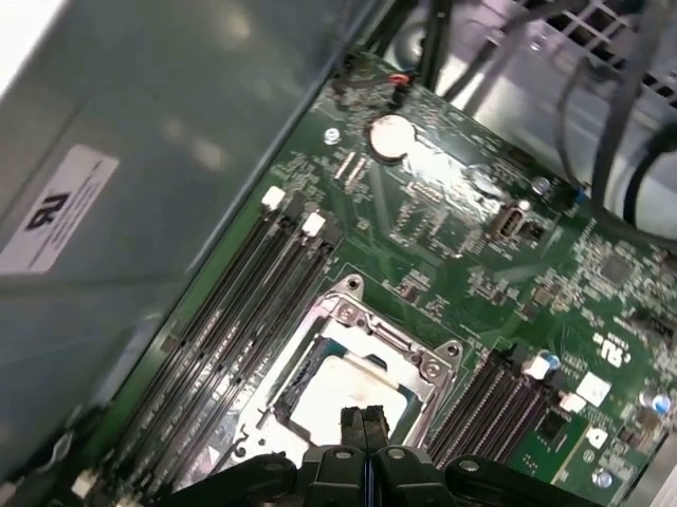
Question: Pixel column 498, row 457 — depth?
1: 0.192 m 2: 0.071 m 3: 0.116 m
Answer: 1

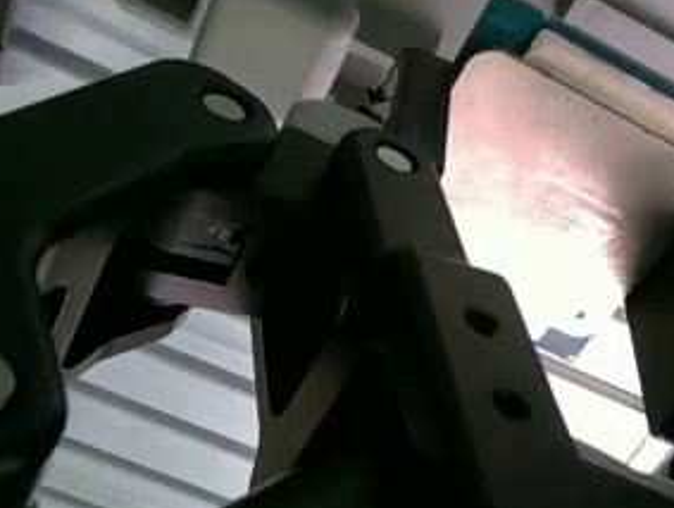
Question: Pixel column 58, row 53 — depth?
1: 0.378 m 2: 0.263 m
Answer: 1

